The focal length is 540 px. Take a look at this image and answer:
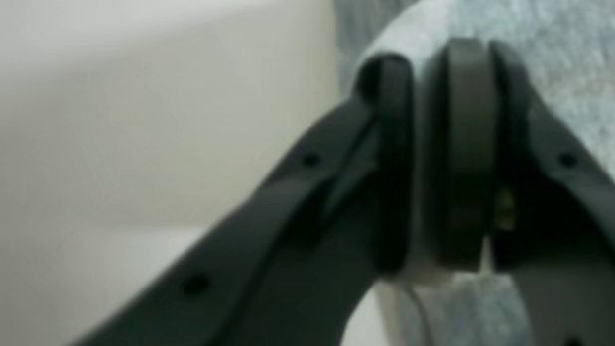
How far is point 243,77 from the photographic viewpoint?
0.18 metres

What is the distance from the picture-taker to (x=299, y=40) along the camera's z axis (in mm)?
174

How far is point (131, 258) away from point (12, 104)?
6.4 centimetres

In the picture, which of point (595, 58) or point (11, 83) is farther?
point (11, 83)

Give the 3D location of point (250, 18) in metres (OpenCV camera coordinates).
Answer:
(-0.017, -0.050, 0.178)

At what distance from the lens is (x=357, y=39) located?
167 mm

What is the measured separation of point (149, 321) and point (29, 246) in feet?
0.52

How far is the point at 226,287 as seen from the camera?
67 millimetres

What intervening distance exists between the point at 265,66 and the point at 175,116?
33 millimetres

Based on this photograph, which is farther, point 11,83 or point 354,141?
point 11,83

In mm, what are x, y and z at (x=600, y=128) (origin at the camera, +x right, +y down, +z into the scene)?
(78, -11, 131)

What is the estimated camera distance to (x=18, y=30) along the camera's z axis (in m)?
0.20

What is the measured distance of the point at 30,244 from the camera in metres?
0.21

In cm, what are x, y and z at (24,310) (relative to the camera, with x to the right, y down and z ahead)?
(-8.8, 4.3, 21.0)

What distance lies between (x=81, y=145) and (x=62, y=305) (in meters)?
0.05

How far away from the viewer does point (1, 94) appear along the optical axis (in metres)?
0.20

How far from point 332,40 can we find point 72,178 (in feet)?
0.31

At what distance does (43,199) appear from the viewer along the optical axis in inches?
8.03

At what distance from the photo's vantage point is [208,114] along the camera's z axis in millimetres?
185
